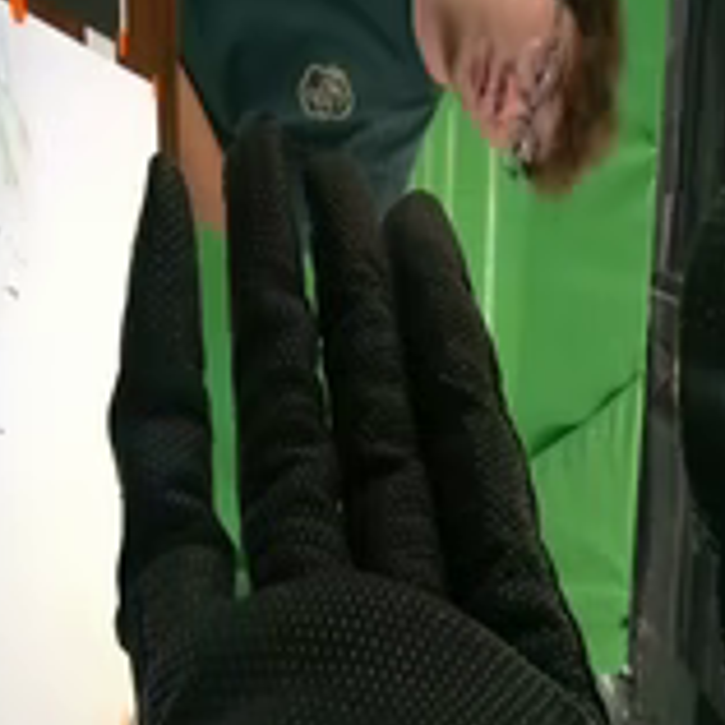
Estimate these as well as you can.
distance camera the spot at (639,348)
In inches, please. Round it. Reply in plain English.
From the viewpoint of this photo, the spot at (639,348) is 59 in away.
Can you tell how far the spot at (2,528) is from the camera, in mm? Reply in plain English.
Along the camera's viewing axis, the spot at (2,528) is 268 mm out.
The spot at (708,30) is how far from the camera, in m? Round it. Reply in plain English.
The spot at (708,30) sits 2.34 m from the camera.
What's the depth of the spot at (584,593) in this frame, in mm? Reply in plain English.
Looking through the camera, the spot at (584,593) is about 1538 mm away.
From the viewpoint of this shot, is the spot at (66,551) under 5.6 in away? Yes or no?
no
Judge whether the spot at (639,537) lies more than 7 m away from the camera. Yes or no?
no
